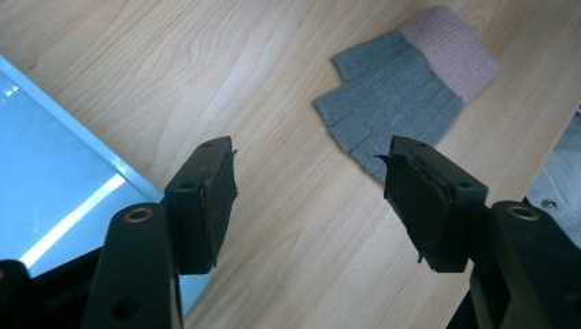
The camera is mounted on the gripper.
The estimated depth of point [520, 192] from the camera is 24 centimeters.
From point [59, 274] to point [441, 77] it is 28 centimeters.
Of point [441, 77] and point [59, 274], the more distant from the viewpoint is point [441, 77].
